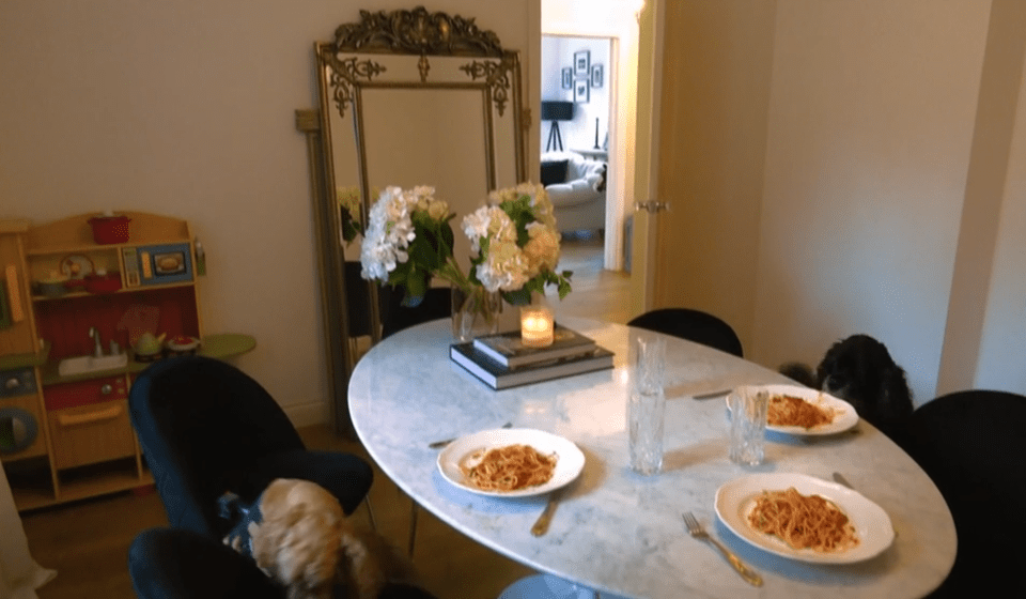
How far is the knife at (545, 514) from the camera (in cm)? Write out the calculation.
Opposite edges: (560, 492), (535, 536)
Actual size across the view: about 8.5 cm
Size in pixels = sqrt((560 - 535)^2 + (536 - 492)^2) = 51 px
Focal length: about 750 px
Distance from the camera = focal length * actual size / size in pixels = 750 * 8.5 / 51 = 125.0 cm
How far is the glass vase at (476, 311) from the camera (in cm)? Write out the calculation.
Opposite edges: (459, 289), (459, 341)
Actual size across the view: about 14.5 cm
Size in pixels = 341 - 289 = 52 px
Distance from the camera = focal length * actual size / size in pixels = 750 * 14.5 / 52 = 209.1 cm
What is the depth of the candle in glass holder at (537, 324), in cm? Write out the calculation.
Opposite edges: (537, 305), (538, 348)
Actual size across the view: about 11.0 cm
Size in pixels = sqrt((538 - 537)^2 + (348 - 305)^2) = 43 px
Distance from the camera = focal length * actual size / size in pixels = 750 * 11.0 / 43 = 191.9 cm
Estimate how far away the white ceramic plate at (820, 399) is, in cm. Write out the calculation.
Opposite edges: (725, 402), (859, 417)
Actual size across the view: about 29.3 cm
Size in pixels = sqrt((859 - 725)^2 + (417 - 402)^2) = 135 px
Distance from the camera = focal length * actual size / size in pixels = 750 * 29.3 / 135 = 162.8 cm
